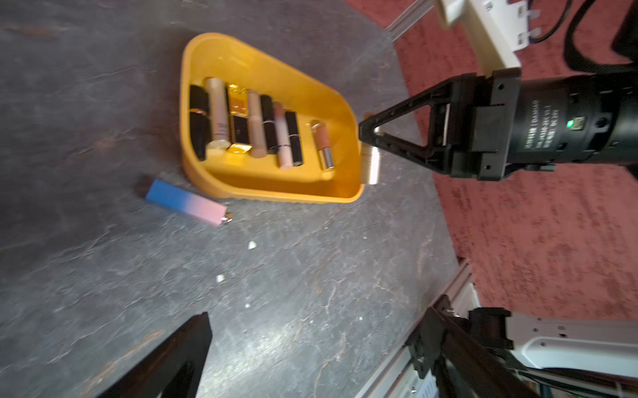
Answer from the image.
Q1. Depth estimate for pixel <258, 255>, please.
A1. Roughly 27.8cm

Q2. Which is farther out, pixel <136, 172> or pixel <435, 30>?
A2. Pixel <435, 30>

Q3. How far off is pixel <381, 45> from pixel <258, 255>?
A3. Roughly 66.3cm

Q4. What's the distance to pixel <243, 54> from the camera position?
A4. Roughly 25.7cm

